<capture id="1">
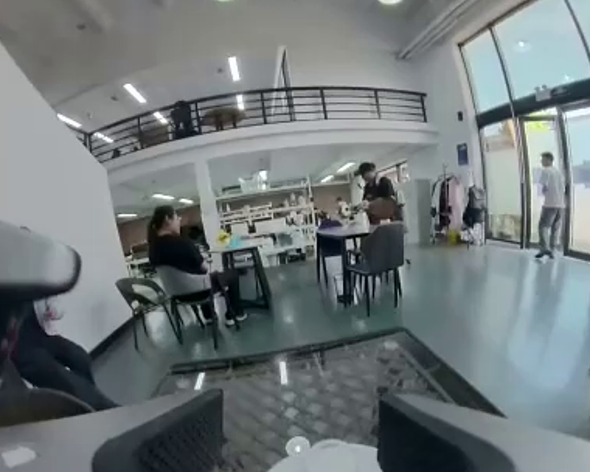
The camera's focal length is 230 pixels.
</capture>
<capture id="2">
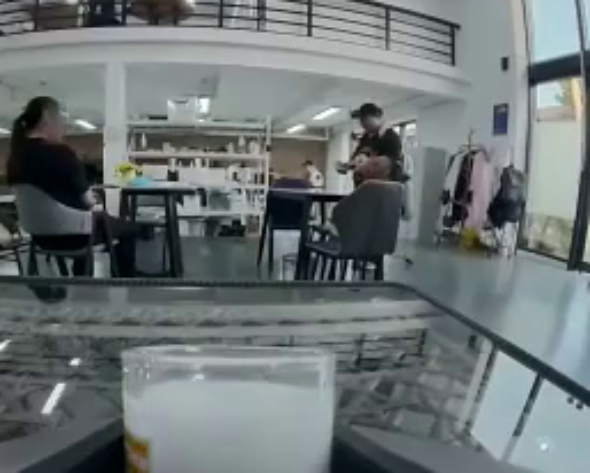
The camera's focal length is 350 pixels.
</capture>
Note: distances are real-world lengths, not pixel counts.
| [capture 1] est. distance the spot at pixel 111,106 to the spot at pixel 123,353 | 22.2 feet. |
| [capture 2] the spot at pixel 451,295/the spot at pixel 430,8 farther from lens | The spot at pixel 430,8. |
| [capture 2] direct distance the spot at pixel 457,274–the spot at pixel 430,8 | 14.2 feet. |
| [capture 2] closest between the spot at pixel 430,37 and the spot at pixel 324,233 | The spot at pixel 324,233. |
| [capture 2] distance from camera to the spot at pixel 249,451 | 0.5 feet. |
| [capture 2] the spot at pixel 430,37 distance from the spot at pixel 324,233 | 14.2 feet. |
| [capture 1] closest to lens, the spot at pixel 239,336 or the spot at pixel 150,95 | The spot at pixel 239,336. |
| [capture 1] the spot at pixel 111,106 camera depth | 17.2 feet. |
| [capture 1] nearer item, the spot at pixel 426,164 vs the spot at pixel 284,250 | The spot at pixel 284,250. |
